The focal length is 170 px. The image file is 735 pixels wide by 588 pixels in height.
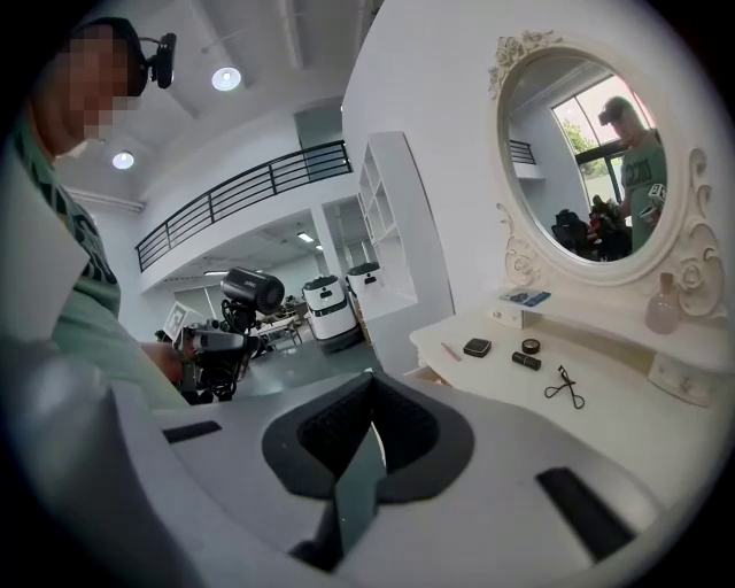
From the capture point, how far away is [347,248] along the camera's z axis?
5616mm

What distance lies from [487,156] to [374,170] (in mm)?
935

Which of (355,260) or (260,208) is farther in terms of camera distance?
(355,260)

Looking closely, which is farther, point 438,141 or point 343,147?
point 343,147

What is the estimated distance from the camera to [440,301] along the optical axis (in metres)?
1.12

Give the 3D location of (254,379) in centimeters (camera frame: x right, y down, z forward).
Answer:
(-179.7, 137.1, 219.7)

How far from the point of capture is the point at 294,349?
299.8 centimetres

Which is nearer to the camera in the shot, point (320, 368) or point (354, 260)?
point (320, 368)

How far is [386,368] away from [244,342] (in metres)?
1.06

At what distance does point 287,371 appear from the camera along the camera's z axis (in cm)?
225.3

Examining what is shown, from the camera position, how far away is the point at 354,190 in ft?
9.46

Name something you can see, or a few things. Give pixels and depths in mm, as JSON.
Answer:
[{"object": "dryer", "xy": [253, 287], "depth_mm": 270}]

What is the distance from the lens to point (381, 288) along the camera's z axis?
2008 mm

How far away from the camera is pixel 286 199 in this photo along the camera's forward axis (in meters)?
2.79

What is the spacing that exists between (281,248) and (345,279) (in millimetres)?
3139

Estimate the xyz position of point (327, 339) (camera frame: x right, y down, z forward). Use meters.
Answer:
(-0.629, 0.707, 2.405)

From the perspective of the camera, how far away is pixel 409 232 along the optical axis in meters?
1.03

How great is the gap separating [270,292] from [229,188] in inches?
166.87
